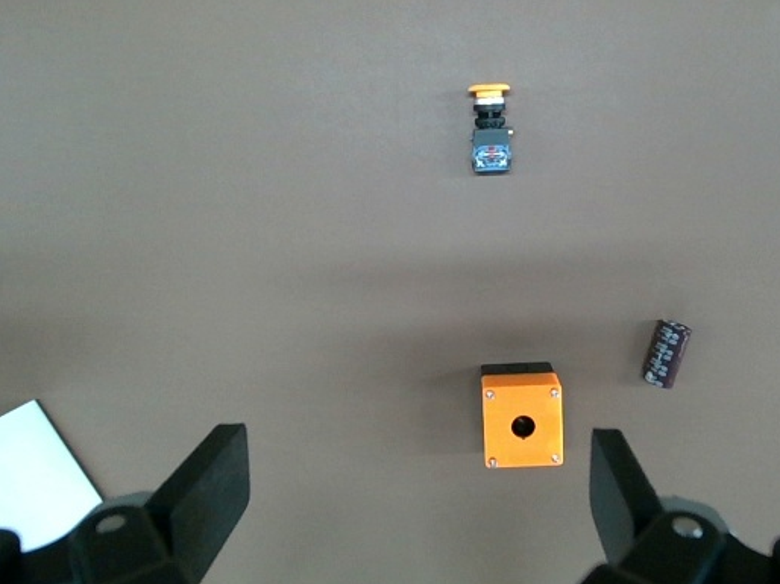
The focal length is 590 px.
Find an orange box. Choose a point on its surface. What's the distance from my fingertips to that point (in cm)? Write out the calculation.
Where the fingertips would meet: pixel (425, 443), depth: about 16.4 cm
Orange box: pixel (522, 398), depth: about 53.4 cm
Ahead = object depth - fingertip depth = 53.4 - 16.4 = 37.0 cm
Right of the fingertips: about 6.5 cm
Down from the fingertips: about 9.3 cm
Distance = sqrt(ahead^2 + right^2 + down^2) = sqrt(37.0^2 + 6.5^2 + 9.3^2) = 38.7 cm
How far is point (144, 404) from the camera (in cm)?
59.9
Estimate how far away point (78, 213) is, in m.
0.57
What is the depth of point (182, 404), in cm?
59.9
